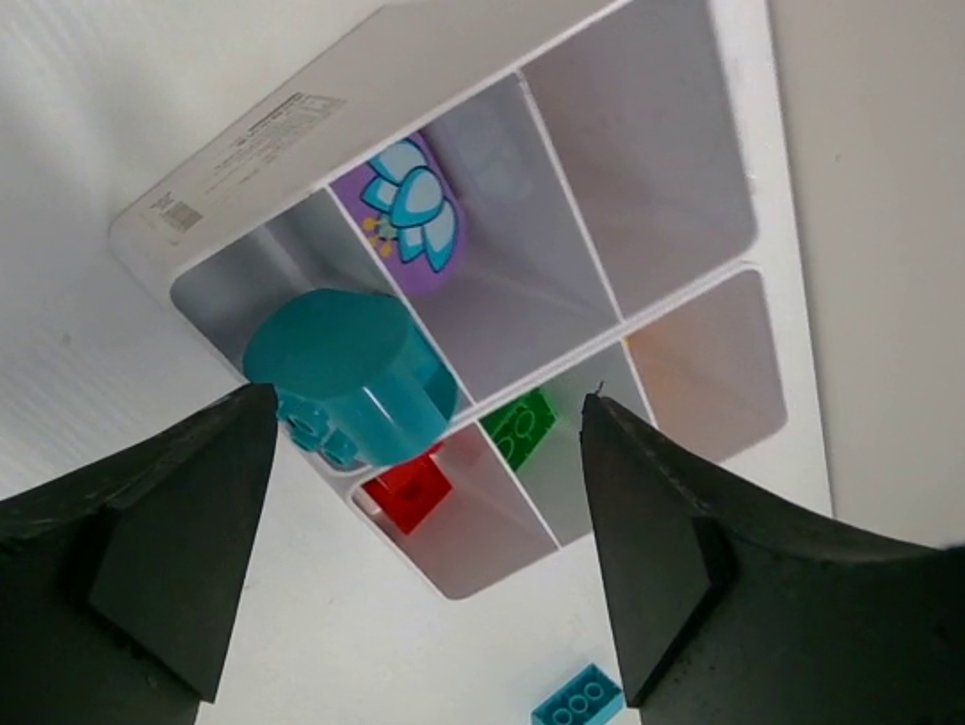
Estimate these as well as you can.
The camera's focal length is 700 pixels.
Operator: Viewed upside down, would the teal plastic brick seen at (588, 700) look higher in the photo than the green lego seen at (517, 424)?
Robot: yes
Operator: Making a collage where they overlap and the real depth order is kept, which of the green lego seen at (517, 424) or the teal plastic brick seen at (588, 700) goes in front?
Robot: the green lego
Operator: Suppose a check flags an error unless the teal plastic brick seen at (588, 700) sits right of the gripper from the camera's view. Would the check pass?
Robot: yes
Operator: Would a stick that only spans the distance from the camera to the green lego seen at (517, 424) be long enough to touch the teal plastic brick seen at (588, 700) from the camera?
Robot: no
